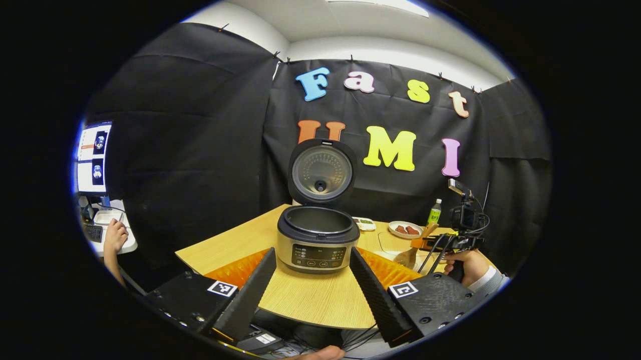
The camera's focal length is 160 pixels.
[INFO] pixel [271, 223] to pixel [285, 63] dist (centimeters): 140
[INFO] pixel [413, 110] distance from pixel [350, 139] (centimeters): 52
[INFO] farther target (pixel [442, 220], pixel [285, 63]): pixel [285, 63]
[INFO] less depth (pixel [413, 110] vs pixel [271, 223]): pixel [271, 223]
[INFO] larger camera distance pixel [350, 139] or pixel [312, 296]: pixel [350, 139]
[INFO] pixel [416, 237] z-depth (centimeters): 59
